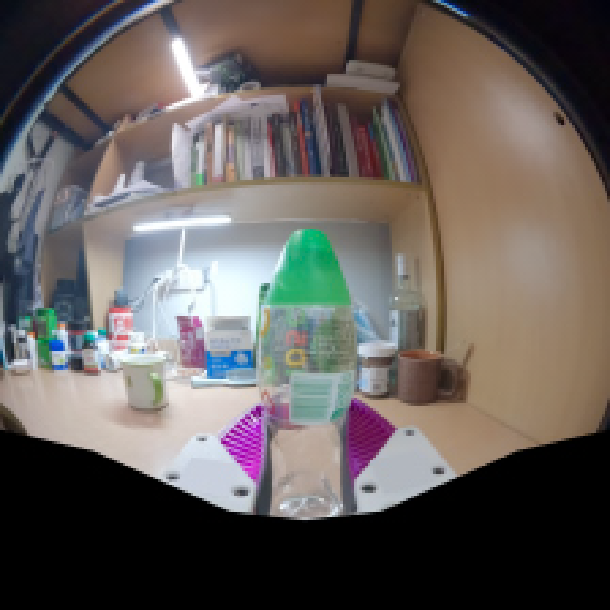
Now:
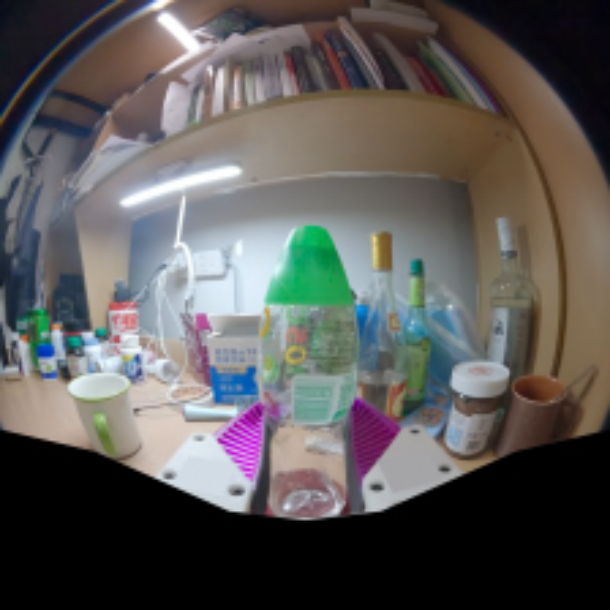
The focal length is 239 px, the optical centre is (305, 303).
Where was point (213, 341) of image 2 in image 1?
[209, 334]
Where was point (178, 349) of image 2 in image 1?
[170, 345]
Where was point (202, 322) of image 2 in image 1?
[196, 322]
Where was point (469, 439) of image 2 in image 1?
[372, 383]
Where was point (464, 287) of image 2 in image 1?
[384, 299]
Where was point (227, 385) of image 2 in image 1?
[216, 364]
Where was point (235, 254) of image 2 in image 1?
[211, 273]
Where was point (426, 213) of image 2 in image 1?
[356, 246]
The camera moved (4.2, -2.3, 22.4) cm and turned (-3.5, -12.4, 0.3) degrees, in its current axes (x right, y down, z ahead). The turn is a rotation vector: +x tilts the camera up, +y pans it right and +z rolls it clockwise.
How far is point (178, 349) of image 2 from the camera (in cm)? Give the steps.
In image 1: (170, 345)
Lens distortion: too large to triangulate
Estimated depth ≈ 54.9 cm
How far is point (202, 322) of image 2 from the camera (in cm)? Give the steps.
In image 1: (196, 322)
Lens distortion: too large to triangulate
Estimated depth ≈ 44.3 cm
